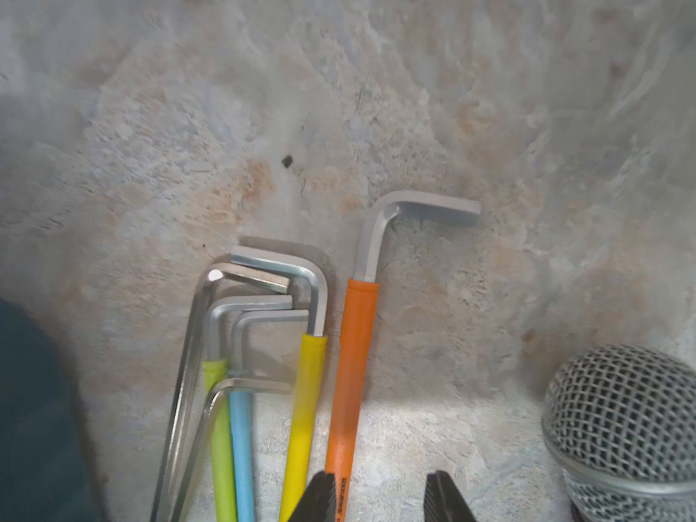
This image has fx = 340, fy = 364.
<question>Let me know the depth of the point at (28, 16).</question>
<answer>127 millimeters.</answer>
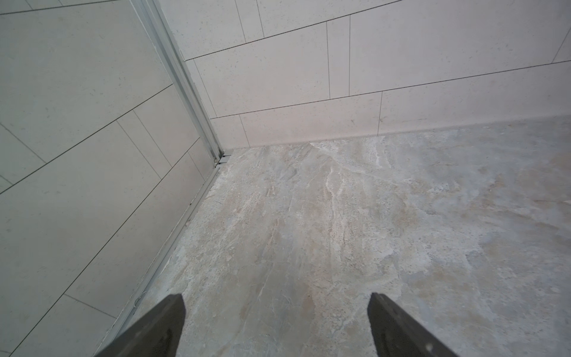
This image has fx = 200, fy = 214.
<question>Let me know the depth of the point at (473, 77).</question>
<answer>320 millimeters.</answer>
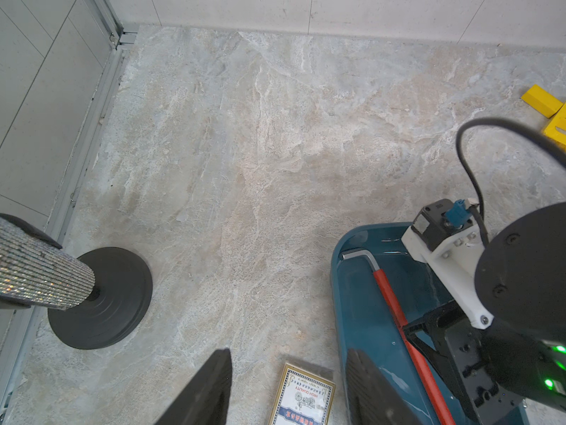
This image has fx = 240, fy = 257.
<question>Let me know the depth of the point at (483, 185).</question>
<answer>356 millimeters.</answer>
